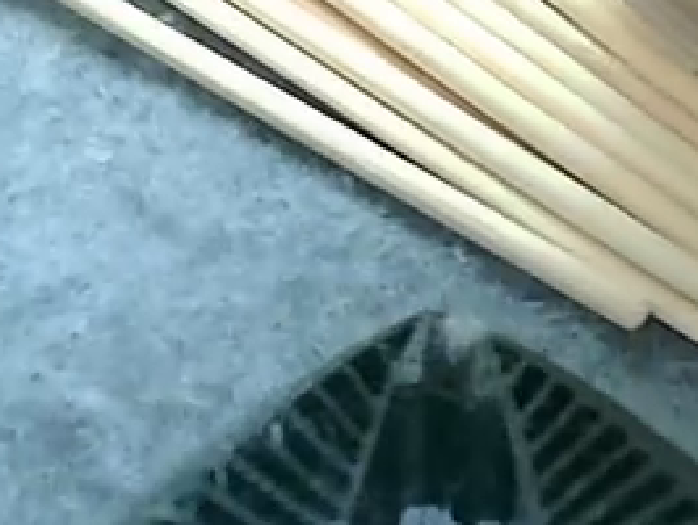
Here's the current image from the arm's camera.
[request] Camera distance of the spot at pixel [303, 116]? I need it in cm. Roughly is fine. Answer in a sentence.
[reply] The z-distance from the camera to the spot at pixel [303, 116] is 20cm.
[request] the depth at the spot at pixel [203, 156]? I need it in cm. Roughly is fine. Answer in a sentence.
[reply] From the lens, the spot at pixel [203, 156] is about 20cm away.
[request] what depth is the spot at pixel [179, 402] at
I need it in cm. Roughly is fine. Answer in a sentence.
[reply] In this image, the depth of the spot at pixel [179, 402] is roughly 19cm.
[request] What's the z-distance of the spot at pixel [583, 481] from the camera? I need it in cm. Roughly is fine. Answer in a sentence.
[reply] The range from the camera to the spot at pixel [583, 481] is 10cm.
[request] What is the Euclidean distance between the spot at pixel [166, 468] and the spot at pixel [303, 116]? I need it in cm. Roughly is fine. Answer in a sentence.
[reply] The straight-line distance between the spot at pixel [166, 468] and the spot at pixel [303, 116] is 6cm.
[request] Need depth of the spot at pixel [523, 479] from the camera. I need it in cm. Roughly is fine. Answer in a sentence.
[reply] The distance between the lens and the spot at pixel [523, 479] is 11cm.
